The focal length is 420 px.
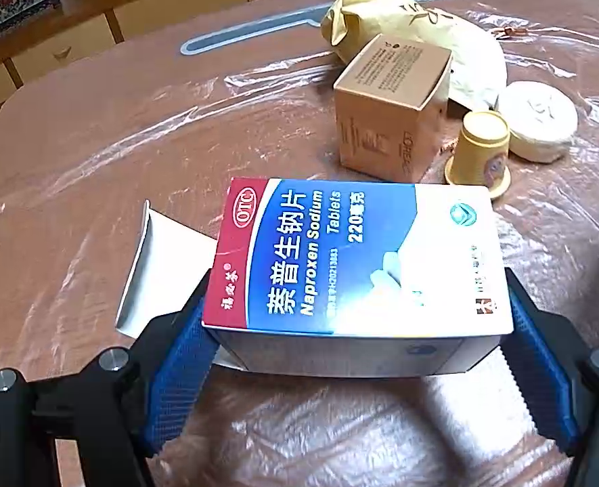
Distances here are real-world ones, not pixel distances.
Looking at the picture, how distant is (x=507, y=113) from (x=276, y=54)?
0.614ft

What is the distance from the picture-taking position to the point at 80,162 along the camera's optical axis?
0.268 m

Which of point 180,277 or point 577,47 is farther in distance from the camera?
point 577,47

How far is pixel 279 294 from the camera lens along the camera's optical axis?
0.316ft

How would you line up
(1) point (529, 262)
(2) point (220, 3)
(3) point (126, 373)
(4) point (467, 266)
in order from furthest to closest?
(2) point (220, 3), (1) point (529, 262), (4) point (467, 266), (3) point (126, 373)

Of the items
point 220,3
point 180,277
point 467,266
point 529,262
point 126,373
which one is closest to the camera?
point 126,373

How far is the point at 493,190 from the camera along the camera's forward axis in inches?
7.86

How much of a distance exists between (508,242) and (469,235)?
0.111 meters

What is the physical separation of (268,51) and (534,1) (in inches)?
11.34

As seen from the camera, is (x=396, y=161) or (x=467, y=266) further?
(x=396, y=161)

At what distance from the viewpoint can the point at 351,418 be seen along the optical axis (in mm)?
161

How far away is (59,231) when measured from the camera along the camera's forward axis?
23.5 cm

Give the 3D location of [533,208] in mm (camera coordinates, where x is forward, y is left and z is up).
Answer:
(201, -127, 16)

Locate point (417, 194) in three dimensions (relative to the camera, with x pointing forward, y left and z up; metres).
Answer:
(0.107, -0.031, 0.013)

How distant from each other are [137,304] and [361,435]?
0.101 metres

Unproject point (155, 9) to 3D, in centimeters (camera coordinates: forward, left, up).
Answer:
(134.4, 58.5, 85.7)

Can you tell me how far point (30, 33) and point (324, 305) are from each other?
1769mm

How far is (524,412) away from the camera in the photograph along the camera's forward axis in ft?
0.486

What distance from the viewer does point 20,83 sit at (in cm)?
132.7

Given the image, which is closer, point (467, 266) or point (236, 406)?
point (467, 266)

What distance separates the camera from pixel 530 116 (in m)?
0.205

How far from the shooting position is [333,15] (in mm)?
218

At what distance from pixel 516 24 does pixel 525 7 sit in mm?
50
